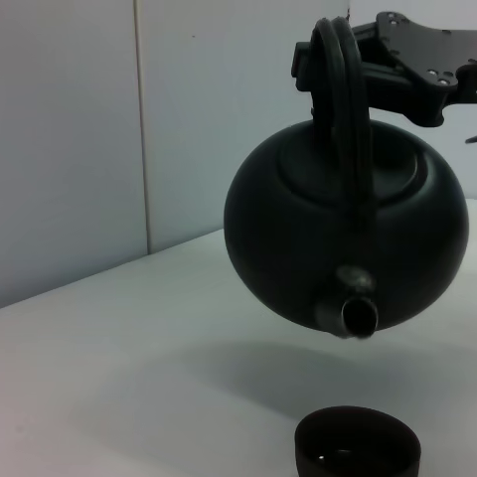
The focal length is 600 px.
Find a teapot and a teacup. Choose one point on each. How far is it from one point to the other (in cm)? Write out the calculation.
Teapot: pixel (347, 239), depth ≈ 25.9 cm
Teacup: pixel (357, 453), depth ≈ 28.1 cm
Offset in the image plane ≈ 9.9 cm
Depth offset = 28.1 - 25.9 = 2.2 cm
Distance = √(offset in the image plane² + depth offset²) = √(9.9² + 2.2²) = 10.1 cm
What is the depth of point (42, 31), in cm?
48.1
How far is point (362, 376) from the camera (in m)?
0.37
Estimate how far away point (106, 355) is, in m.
0.40
